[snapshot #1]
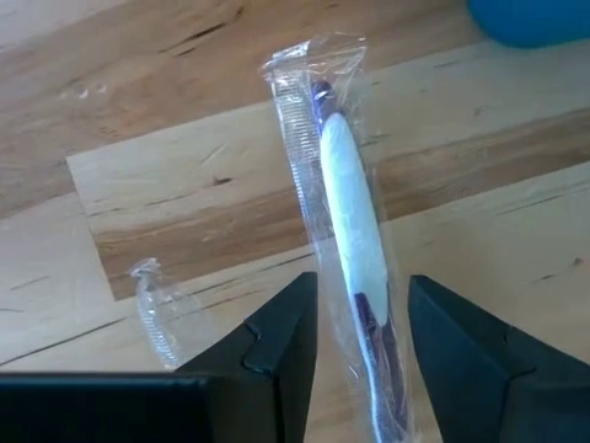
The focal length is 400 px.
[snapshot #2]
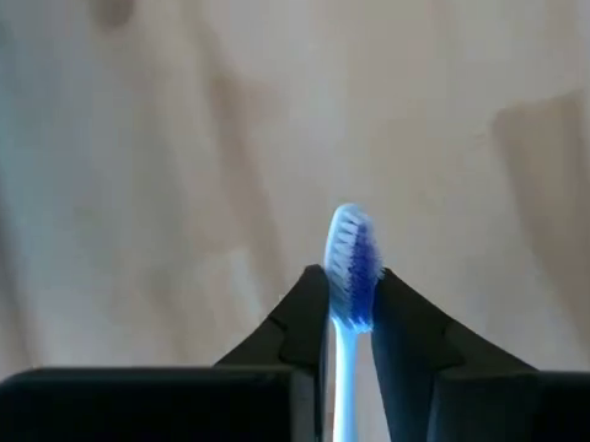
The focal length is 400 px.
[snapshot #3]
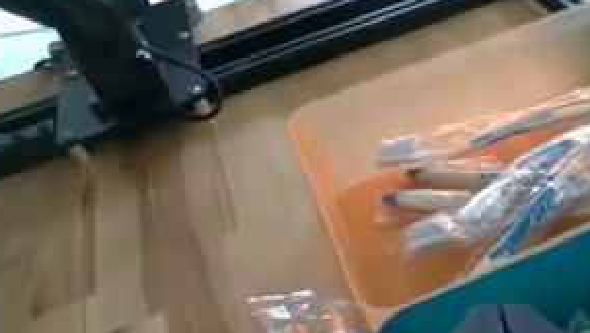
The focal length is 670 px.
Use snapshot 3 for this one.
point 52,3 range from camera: 21.2 inches
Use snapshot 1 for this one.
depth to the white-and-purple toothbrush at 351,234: 4.1 inches
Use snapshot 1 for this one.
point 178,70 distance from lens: 4.6 inches
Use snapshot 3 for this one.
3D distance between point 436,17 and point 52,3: 12.1 inches
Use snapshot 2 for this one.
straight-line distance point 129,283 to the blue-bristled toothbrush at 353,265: 3.7 inches
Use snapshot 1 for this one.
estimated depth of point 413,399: 4.8 inches
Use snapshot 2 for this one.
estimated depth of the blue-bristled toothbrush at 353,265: 3.9 inches
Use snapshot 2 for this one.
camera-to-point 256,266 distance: 5.7 inches
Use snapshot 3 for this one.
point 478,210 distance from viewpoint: 14.5 inches
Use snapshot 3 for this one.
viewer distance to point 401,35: 23.8 inches
